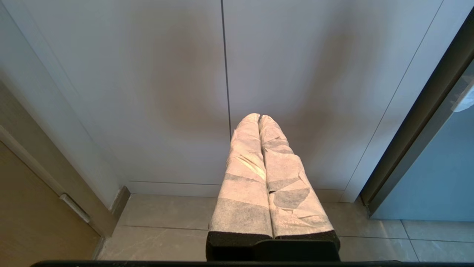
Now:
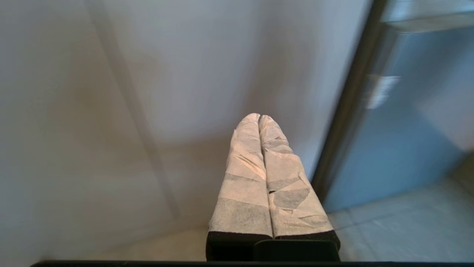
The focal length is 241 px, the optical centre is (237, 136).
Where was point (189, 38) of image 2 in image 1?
[229, 25]
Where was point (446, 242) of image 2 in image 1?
out of view
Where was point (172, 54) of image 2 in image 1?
[213, 40]
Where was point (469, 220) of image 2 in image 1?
out of view
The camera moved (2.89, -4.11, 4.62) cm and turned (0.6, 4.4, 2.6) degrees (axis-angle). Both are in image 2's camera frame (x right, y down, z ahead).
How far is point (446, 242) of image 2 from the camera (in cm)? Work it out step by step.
Match in image 1: out of view, so can't triangulate
Depth ≈ 94.1 cm
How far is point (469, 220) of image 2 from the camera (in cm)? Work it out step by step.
Match in image 1: out of view, so can't triangulate
Depth ≈ 100.2 cm
